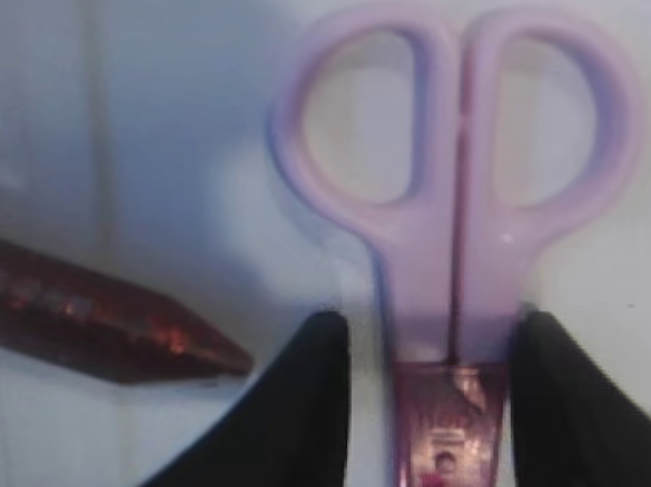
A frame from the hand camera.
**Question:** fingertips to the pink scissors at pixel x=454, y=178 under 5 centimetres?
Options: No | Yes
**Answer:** Yes

